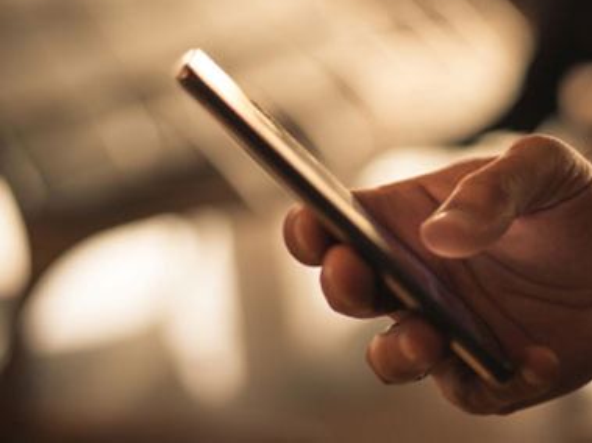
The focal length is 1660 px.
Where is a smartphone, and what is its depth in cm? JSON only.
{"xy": [345, 216], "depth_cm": 53.7}
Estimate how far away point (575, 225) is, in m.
0.605
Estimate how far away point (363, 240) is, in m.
0.539
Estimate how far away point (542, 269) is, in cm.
61.6
